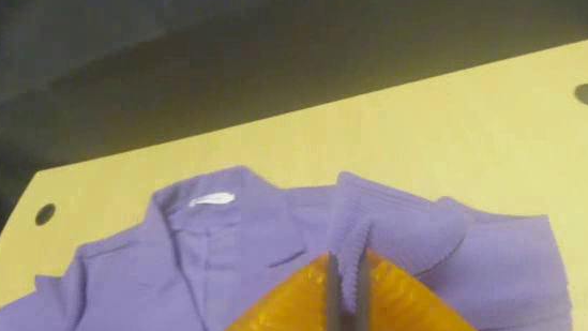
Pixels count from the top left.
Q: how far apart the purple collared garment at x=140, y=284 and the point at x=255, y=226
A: I'd say 16 centimeters.
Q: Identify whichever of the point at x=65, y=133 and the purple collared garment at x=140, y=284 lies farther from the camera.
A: The point at x=65, y=133.
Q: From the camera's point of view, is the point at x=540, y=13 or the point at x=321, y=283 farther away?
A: The more distant is the point at x=540, y=13.
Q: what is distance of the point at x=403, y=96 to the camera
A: 43 centimeters from the camera.
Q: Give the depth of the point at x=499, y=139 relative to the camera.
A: Close to 32 centimeters.
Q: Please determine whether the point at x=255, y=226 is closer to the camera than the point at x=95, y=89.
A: Yes.
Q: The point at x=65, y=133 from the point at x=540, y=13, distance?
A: The distance is about 85 centimeters.
